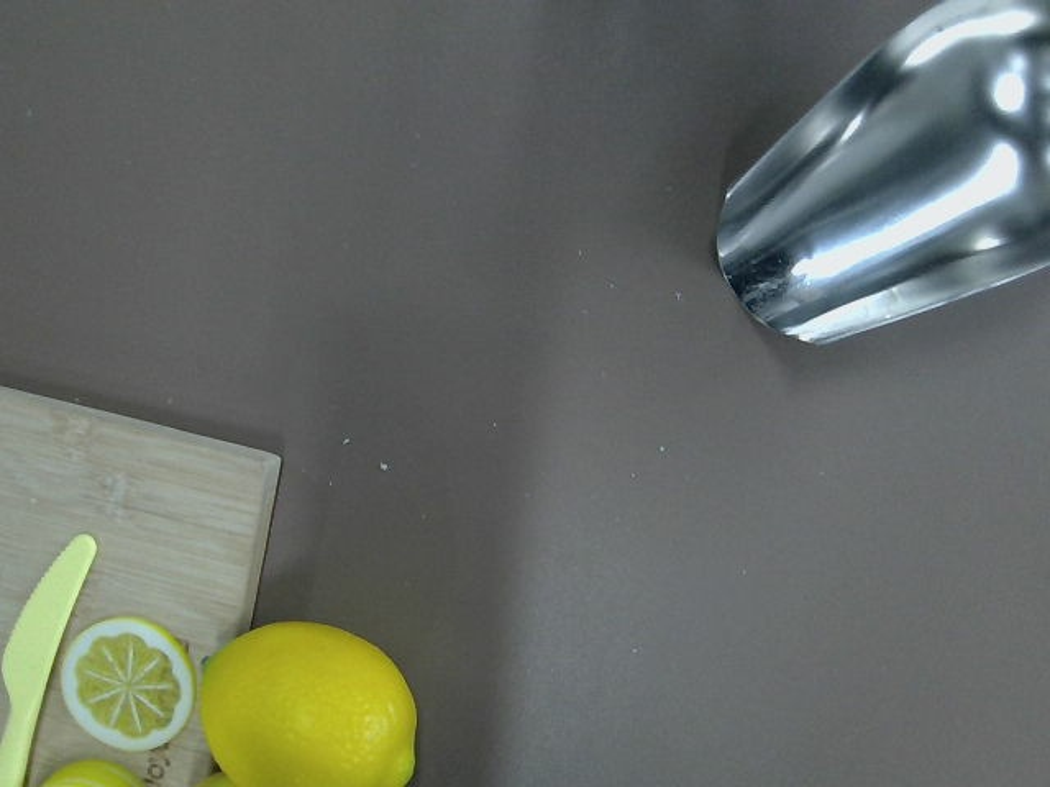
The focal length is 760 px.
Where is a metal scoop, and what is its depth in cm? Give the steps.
Pixel: (898, 204)
Endpoints: (883, 46), (883, 323)
Size in the image = 323 − 46 = 277 px
Actual size ≈ 10.1 cm
Depth = focal length × actual size / size in the image = 760 × 10.1 / 277 = 27.7 cm
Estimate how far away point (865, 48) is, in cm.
29.8
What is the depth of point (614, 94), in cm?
30.8
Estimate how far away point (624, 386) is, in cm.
31.5
